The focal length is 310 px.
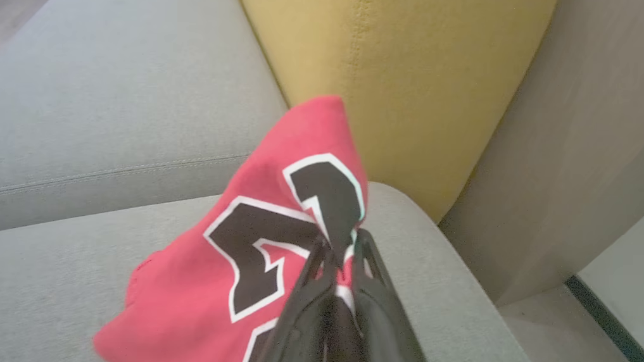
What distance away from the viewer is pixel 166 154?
0.45 metres

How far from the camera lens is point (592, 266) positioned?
779 mm

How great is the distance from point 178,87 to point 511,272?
2.403 ft

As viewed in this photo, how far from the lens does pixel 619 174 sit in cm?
41.7

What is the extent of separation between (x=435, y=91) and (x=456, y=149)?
14.0 cm

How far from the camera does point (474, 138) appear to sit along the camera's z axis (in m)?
0.51

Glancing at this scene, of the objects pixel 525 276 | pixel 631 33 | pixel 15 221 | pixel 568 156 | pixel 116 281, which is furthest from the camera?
pixel 525 276

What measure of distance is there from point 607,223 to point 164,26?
1.03 metres

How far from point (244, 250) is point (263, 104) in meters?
0.47

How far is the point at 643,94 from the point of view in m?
0.37

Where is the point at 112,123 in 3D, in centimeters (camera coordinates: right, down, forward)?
(-30.1, -8.2, 47.0)

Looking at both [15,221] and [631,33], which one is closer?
[631,33]

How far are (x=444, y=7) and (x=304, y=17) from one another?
20.9cm

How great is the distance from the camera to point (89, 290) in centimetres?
25.6

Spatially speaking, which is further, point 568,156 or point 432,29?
point 568,156

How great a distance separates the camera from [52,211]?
416mm

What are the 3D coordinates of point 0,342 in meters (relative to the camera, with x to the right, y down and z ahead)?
(-0.234, 0.117, 0.216)

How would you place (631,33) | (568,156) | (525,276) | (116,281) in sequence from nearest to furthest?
(116,281) → (631,33) → (568,156) → (525,276)

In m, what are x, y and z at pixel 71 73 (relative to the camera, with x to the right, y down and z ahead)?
(-0.418, -0.179, 0.550)

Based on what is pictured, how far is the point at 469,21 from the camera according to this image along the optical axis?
0.37 metres

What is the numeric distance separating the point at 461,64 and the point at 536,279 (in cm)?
57.6

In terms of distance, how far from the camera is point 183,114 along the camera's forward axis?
0.50 meters
